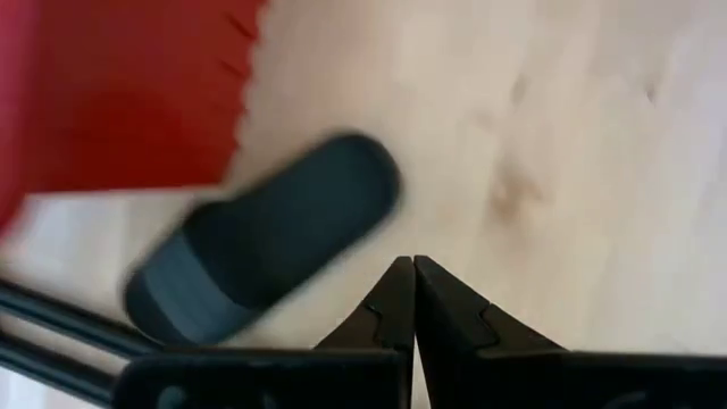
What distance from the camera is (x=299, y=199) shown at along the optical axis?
0.28 m

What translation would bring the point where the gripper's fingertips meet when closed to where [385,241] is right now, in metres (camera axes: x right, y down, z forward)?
(0.005, 0.008, 0.191)

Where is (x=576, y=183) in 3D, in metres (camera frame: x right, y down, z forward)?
(0.155, -0.018, 0.271)

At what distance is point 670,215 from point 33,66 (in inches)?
14.42

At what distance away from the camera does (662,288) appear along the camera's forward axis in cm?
26.4

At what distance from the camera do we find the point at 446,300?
0.248 ft

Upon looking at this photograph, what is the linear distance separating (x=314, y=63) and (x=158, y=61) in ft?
0.43

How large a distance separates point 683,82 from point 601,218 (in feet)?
0.35

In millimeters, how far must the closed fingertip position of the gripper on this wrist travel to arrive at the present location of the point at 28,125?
150

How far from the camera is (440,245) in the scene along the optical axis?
293 mm

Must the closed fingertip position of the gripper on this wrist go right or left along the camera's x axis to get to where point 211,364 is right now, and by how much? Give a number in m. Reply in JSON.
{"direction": "left", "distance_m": 0.025}

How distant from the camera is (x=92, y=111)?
167 millimetres

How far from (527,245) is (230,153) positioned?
25.3 cm

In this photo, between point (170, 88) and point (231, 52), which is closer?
point (170, 88)

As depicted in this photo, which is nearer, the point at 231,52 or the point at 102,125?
the point at 102,125

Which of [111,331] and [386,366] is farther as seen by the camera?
[111,331]

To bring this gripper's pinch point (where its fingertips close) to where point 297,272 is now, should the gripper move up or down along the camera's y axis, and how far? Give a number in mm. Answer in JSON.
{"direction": "down", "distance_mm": 31}

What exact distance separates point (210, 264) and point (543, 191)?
0.27 metres

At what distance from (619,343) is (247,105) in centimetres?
34.8

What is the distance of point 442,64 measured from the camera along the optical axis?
0.929 ft

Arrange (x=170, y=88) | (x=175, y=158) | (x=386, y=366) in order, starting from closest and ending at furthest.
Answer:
1. (x=386, y=366)
2. (x=170, y=88)
3. (x=175, y=158)

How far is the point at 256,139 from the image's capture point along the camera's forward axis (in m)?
0.31

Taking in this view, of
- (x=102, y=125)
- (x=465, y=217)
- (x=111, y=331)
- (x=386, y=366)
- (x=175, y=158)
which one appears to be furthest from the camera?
(x=111, y=331)

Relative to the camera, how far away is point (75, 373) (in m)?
0.35

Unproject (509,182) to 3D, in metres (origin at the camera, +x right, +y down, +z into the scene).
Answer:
(0.109, -0.020, 0.280)

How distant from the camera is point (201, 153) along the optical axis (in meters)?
0.27

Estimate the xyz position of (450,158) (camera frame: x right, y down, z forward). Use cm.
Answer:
(6.5, -3.9, 28.7)
